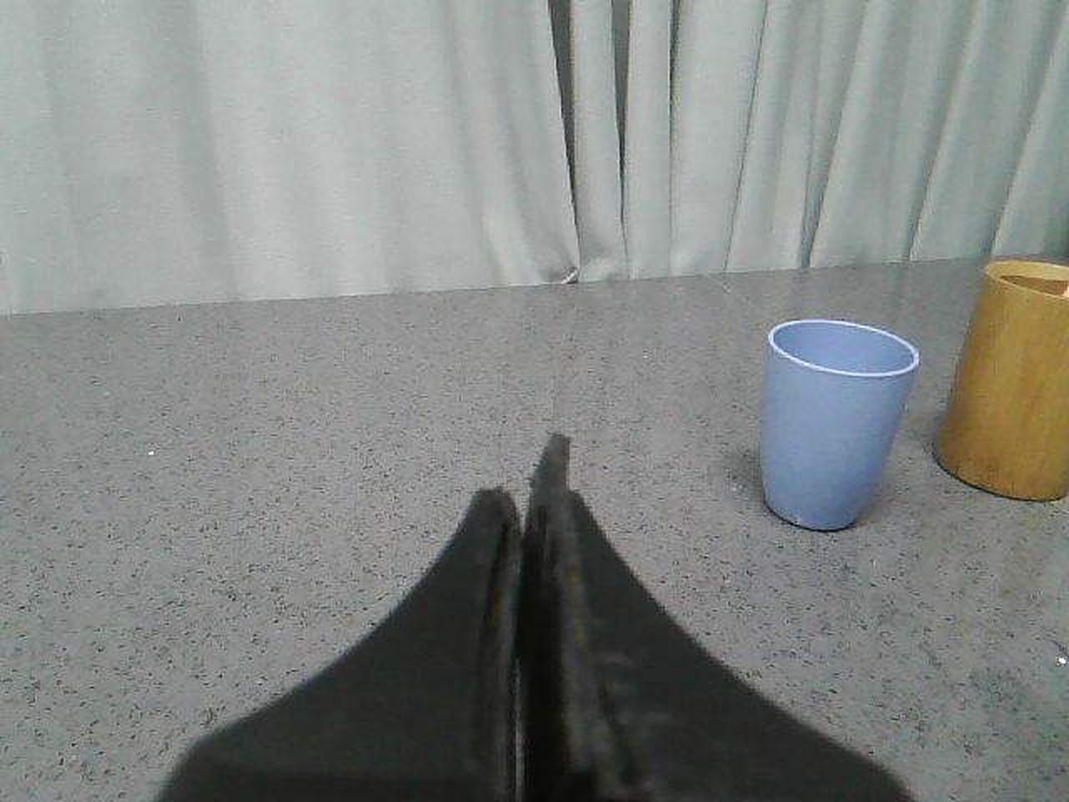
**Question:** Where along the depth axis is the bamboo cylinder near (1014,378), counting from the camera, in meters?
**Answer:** ~0.483 m

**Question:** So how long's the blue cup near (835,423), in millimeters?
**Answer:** ~121 mm

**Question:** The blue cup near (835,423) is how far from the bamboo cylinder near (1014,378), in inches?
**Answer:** ~5.3 in

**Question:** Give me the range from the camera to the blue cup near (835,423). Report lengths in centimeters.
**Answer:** ~43.2 cm

